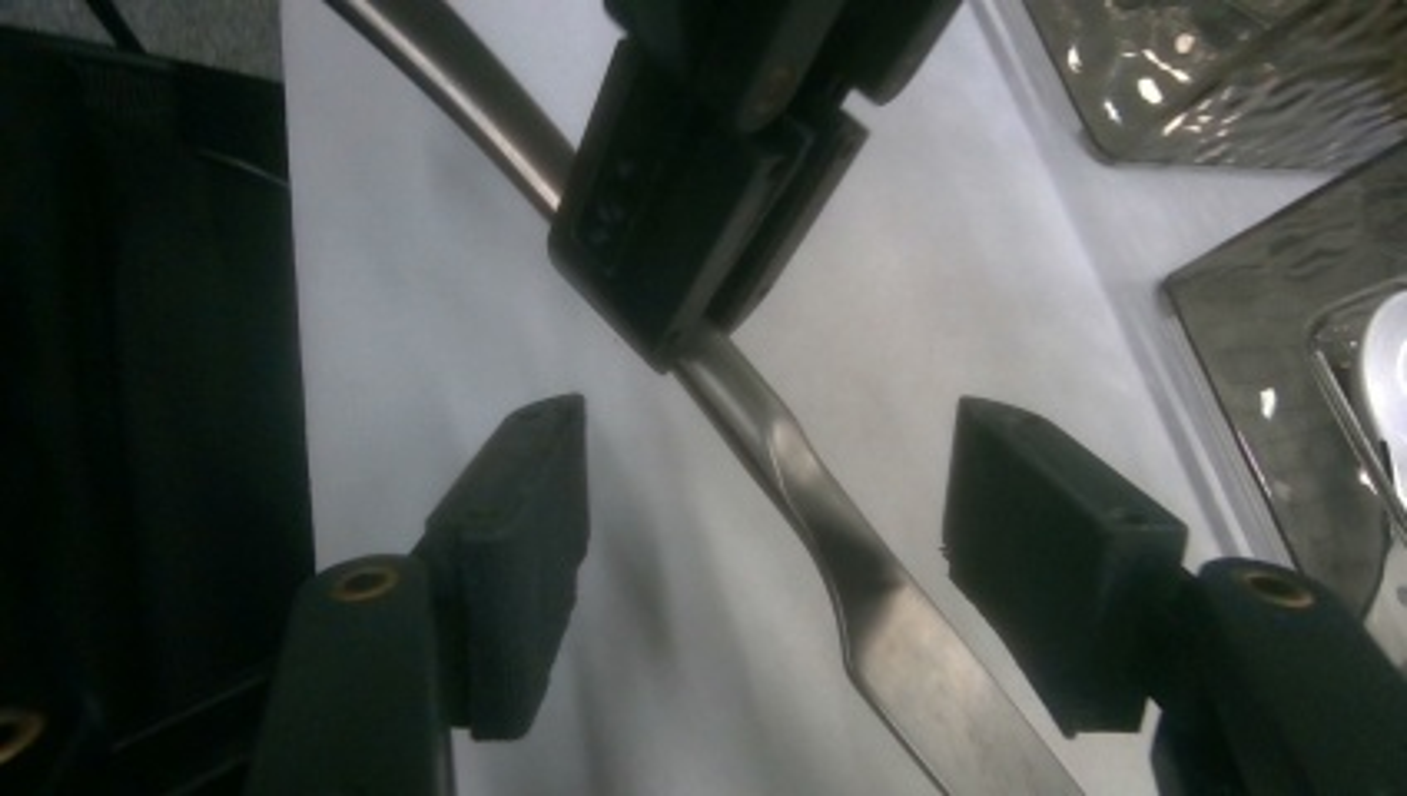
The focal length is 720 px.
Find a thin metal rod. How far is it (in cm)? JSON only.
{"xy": [506, 127], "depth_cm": 10.6}
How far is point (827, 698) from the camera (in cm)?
14.2
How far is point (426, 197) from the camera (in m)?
0.149
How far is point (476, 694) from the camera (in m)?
0.067
